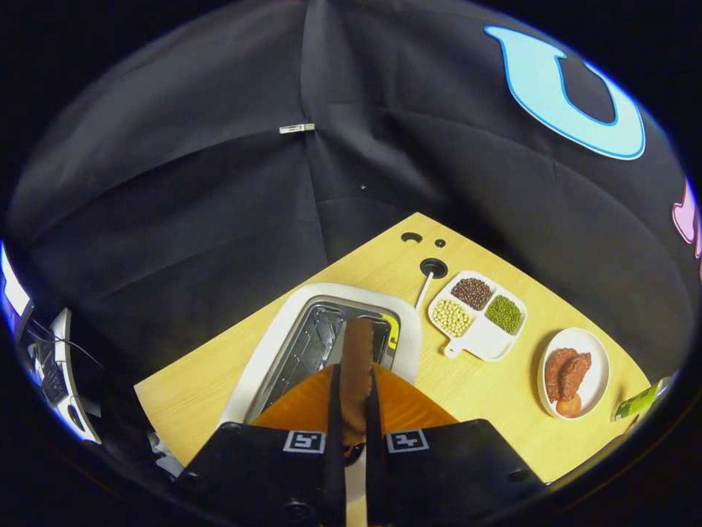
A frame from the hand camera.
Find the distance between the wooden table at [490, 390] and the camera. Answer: 26.7 centimetres
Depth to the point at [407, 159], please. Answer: 59.0 centimetres
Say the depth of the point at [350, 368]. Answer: 11.8 centimetres
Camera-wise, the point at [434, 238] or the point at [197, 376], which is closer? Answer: the point at [197, 376]
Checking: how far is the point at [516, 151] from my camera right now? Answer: 34.8 centimetres
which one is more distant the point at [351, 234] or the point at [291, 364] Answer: the point at [351, 234]
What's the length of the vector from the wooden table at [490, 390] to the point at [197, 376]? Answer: 45.6 centimetres
